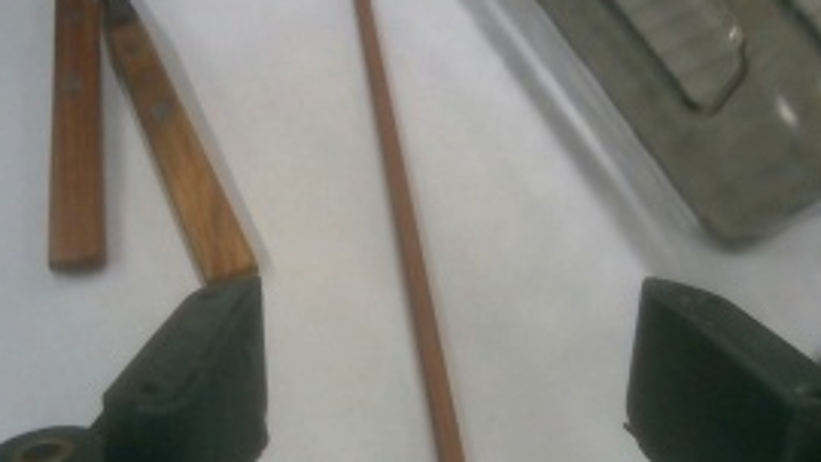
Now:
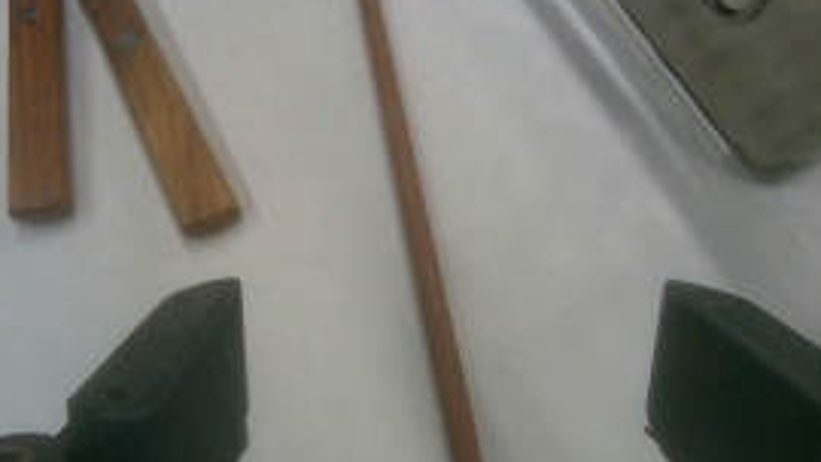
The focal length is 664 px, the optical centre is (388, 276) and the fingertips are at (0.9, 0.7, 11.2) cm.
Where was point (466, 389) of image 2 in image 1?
[458, 434]
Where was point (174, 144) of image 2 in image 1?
[200, 206]
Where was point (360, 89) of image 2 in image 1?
[367, 159]
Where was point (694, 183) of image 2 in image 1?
[667, 251]
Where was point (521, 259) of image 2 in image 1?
[510, 316]
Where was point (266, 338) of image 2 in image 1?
[279, 385]
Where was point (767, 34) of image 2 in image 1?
[727, 124]
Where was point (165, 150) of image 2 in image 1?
[192, 211]
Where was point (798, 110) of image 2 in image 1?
[754, 191]
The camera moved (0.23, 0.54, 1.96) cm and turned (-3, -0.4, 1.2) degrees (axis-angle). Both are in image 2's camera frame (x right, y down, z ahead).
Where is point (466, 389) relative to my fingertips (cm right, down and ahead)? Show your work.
In image 1: (458, 434)
Lens distortion: small
With the camera's turn undone = (458, 434) rotated by (3, 0.4, -1.2) degrees = (465, 396)
Disparity in y = 396 − 389 = 7 px, too small to triangulate
Depth by eye ≈ 16.8 cm
Right of the camera = (x − centre x) × depth / focal length = (466 − 388) × 16.8 / 664 = 2.0 cm
Down from the camera = (y − centre y) × depth / focal length = (389 − 276) × 16.8 / 664 = 2.9 cm
Offset = (right, down, depth) − fingertips = (2.0, 2.9, 16.8) − (0.9, 0.7, 11.2) = (1.1, 2.2, 5.6) cm
Is that point where the fingertips would close? no
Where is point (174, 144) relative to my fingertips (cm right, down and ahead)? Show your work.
In image 1: (200, 206)
Lens distortion: small
With the camera's turn undone = (200, 206) rotated by (3, 0.4, -1.2) degrees = (202, 175)
Disparity in y = 175 − 144 = 31 px
Pixels from centre = 175 − 276 = -101 px
Depth = (focal length × move down − pixels from centre × move ahead) / disparity = (664 × 0.54 − (-101) × 1.96) / 31 = (358.56 − (-197.96)) / 31 = 556.52 / 31 = 18.0 cm
Right of the camera = (x − centre x) × depth / focal length = (174 − 388) × 18.0 / 664 = -5.8 cm
Down from the camera = (y − centre y) × depth / focal length = (144 − 276) × 18.0 / 664 = -3.6 cm
Offset = (right, down, depth) − fingertips = (-5.8, -3.6, 18.0) − (0.9, 0.7, 11.2) = (-6.7, -4.3, 6.8) cm
Is that point where the fingertips would close? no
